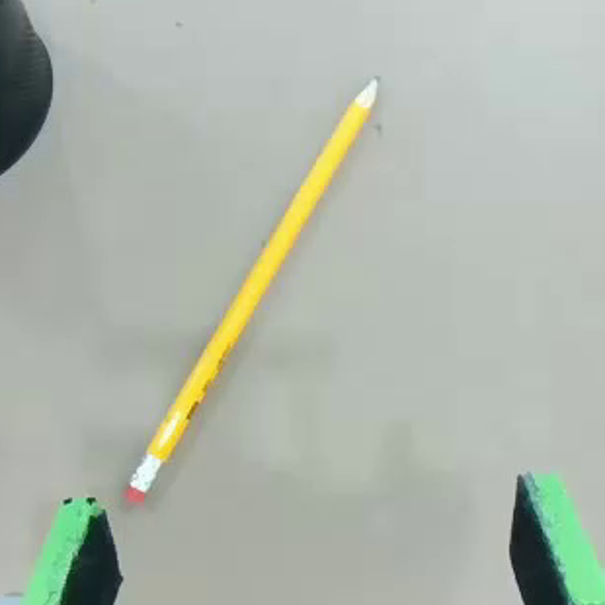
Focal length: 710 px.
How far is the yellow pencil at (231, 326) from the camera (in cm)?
26.3
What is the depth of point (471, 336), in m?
0.26
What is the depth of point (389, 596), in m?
0.25
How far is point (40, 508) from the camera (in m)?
0.23
